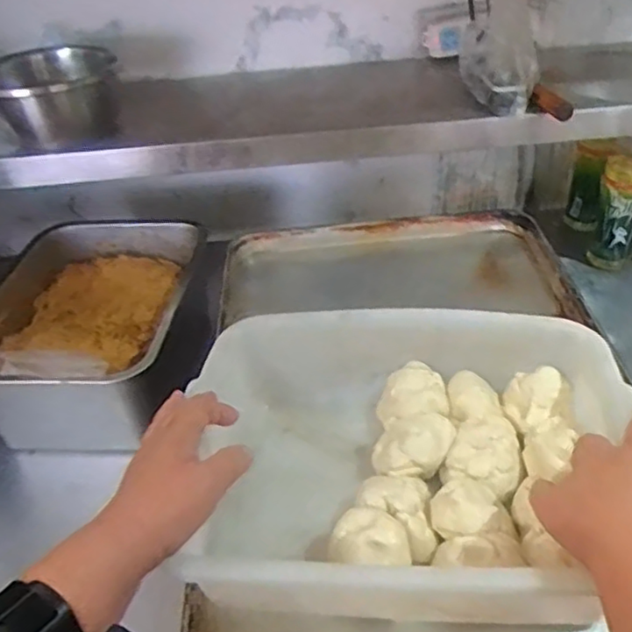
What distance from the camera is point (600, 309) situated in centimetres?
101.0

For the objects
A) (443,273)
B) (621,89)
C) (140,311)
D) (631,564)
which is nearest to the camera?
(631,564)

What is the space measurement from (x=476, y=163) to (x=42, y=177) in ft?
2.50

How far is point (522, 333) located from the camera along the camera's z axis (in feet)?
1.96

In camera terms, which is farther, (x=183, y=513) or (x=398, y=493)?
(x=398, y=493)

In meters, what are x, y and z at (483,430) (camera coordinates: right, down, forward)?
(0.142, 0.097, 0.550)

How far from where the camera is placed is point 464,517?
18.99 inches

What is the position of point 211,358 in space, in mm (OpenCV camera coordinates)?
(-95, 39, 604)

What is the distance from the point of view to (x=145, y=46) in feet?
3.38

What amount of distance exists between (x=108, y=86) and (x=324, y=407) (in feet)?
1.80

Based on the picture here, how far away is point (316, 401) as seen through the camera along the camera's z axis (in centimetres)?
64.8

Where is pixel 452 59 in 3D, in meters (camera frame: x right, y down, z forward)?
(0.221, -0.414, 1.055)

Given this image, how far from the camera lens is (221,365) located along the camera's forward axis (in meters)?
0.61

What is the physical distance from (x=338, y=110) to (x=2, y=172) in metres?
0.49

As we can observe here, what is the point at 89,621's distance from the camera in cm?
36.7

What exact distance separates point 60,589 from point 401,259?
610mm

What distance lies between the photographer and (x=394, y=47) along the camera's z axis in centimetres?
108.1

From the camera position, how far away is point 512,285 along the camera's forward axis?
807mm

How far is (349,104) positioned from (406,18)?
0.17 meters

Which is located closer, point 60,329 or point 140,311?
point 60,329

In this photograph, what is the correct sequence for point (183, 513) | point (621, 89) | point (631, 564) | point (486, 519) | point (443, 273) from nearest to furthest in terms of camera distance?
point (631, 564) → point (183, 513) → point (486, 519) → point (443, 273) → point (621, 89)

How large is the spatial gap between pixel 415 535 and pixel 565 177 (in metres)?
0.98

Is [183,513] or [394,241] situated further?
[394,241]
